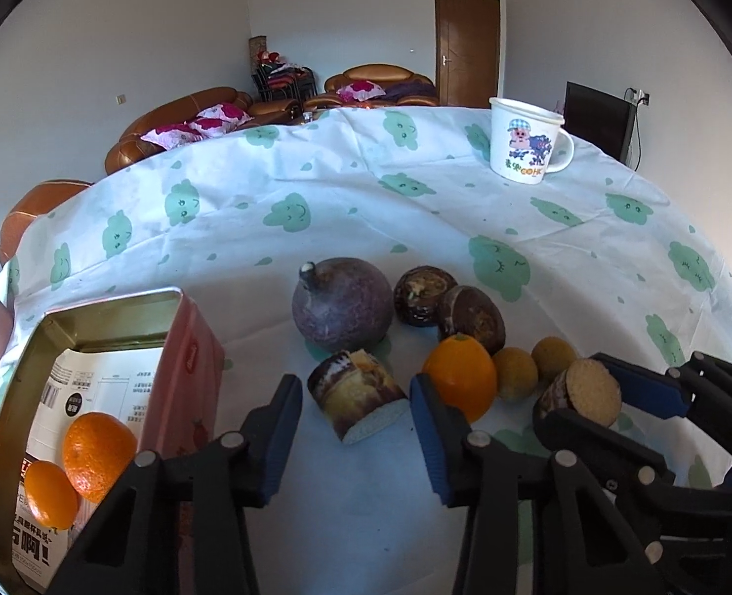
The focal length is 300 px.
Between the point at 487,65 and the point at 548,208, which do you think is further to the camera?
the point at 487,65

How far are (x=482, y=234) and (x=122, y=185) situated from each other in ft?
1.326

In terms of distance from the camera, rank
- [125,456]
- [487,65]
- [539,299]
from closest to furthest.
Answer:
[125,456] < [539,299] < [487,65]

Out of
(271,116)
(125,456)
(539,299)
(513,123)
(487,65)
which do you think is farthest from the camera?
(487,65)

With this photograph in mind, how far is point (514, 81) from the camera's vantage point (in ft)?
8.948

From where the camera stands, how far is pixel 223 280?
20.2 centimetres

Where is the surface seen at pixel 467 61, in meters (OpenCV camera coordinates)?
(1.385, -3.175, 2.973)

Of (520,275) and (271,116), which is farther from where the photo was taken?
(271,116)

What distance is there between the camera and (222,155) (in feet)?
0.962

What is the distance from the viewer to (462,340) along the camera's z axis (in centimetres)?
12.1

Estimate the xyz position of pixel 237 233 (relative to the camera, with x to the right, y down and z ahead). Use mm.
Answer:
(-113, -57, 248)

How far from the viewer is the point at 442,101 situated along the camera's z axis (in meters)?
3.452

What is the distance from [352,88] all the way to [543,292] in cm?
359.8

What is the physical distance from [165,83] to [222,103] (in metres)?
0.704

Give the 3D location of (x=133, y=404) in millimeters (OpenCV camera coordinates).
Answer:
(-134, 61, 128)

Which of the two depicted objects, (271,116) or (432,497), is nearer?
(432,497)

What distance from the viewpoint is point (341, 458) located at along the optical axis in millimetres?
118

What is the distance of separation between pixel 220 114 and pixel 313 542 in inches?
123.50

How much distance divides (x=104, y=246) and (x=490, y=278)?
1.278 ft

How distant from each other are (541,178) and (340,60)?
167.52 inches

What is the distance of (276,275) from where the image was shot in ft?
0.674

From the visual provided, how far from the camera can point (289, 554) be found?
0.085 m

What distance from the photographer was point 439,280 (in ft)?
0.539
